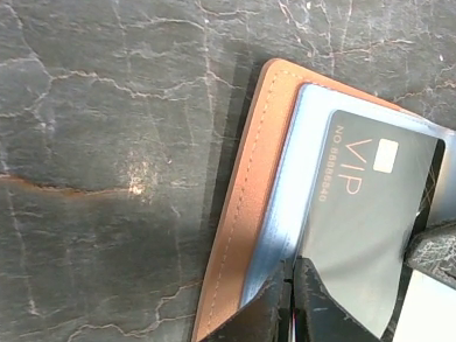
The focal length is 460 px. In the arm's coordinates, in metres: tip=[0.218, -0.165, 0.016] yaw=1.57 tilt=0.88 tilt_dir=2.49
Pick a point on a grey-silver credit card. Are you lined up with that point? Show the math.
Grey-silver credit card: at (379, 167)
Where the gripper would land if lowered straight down: (274, 265)
Error right in the picture ≈ 0.035 m
Error up in the picture ≈ 0.032 m
Picture right, in the arm's axes = (cos(yaw), sin(yaw)) = (cos(1.57), sin(1.57)) = (0.001, 1.000)
Picture up, in the arm's axes = (-sin(yaw), cos(yaw)) = (-1.000, 0.001)
Move = error right × picture right + error up × picture up = 0.035 × (0.001, 1.000) + 0.032 × (-1.000, 0.001) = (-0.032, 0.035) m
Target = tip + move = (0.218, -0.165) + (-0.032, 0.035) = (0.186, -0.130) m
Distance to move = √((-0.032)² + 0.035²) = 0.047 m
Lined up (within 0.02 m)? 0.047 ≥ 0.02, so no
